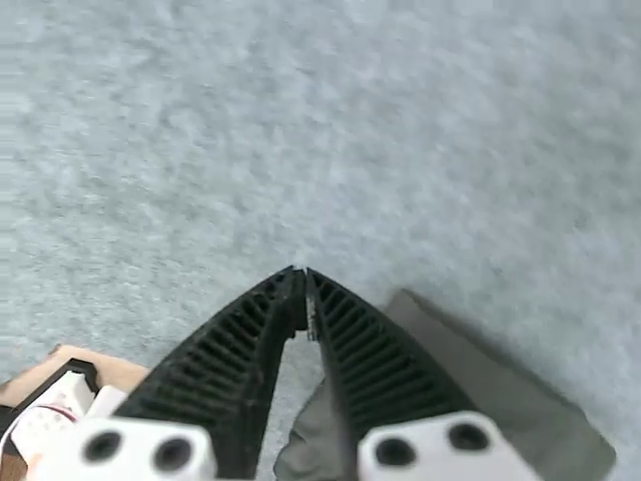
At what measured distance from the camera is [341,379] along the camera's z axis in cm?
9.4

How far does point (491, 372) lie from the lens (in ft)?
0.90

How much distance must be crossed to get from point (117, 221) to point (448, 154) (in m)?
0.18

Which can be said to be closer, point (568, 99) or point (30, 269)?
point (568, 99)

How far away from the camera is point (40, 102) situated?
0.23 metres

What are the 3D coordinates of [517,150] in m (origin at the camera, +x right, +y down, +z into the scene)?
(0.105, -0.043, 0.237)

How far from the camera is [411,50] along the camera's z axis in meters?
0.22

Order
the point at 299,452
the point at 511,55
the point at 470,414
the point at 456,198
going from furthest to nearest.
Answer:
the point at 299,452
the point at 456,198
the point at 511,55
the point at 470,414

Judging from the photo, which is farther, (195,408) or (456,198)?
(456,198)

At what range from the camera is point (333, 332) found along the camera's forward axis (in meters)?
0.11

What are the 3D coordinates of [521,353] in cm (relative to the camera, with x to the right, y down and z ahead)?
(12.9, 7.5, 28.6)

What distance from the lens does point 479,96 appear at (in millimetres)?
226

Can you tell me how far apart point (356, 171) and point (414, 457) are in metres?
0.18

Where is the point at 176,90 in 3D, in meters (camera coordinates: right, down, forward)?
(-0.068, -0.070, 0.223)

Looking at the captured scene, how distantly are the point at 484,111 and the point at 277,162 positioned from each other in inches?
4.22

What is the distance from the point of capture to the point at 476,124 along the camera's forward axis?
231mm

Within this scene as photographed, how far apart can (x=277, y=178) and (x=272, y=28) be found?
72 millimetres

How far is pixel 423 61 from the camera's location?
0.22 meters

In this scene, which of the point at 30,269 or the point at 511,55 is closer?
the point at 511,55

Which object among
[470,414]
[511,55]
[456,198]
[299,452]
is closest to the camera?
[470,414]

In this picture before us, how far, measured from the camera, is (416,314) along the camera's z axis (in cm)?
26.4

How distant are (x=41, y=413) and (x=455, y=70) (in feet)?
0.99

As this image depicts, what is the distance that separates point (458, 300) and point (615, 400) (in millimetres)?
140
